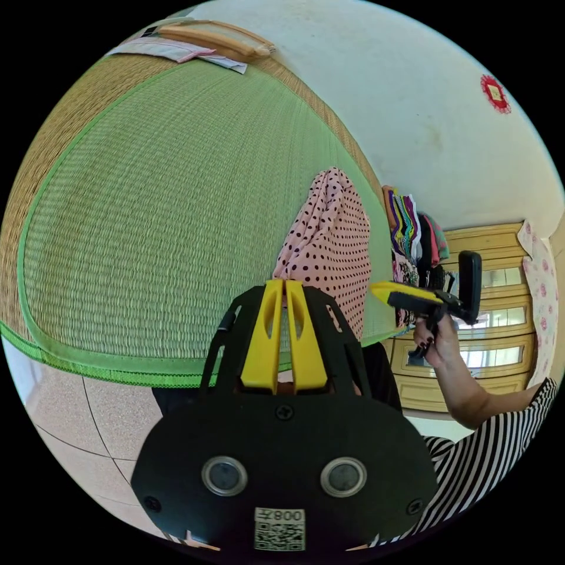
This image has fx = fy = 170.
From the camera, how far is the point at column 171, row 228? Use cm. Answer: 17.3 cm
how far away is the point at column 282, row 145 from the camera in this shot
Use cm. Answer: 33.4 cm
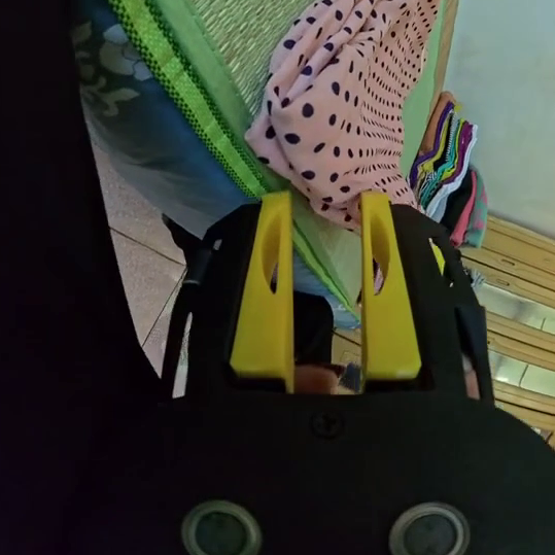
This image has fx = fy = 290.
From the camera, how far is the point at column 494, row 64? Use cm. Answer: 91.3 cm
how far away is the point at column 196, row 65 from the camera in this shot
Use cm. Answer: 17.6 cm
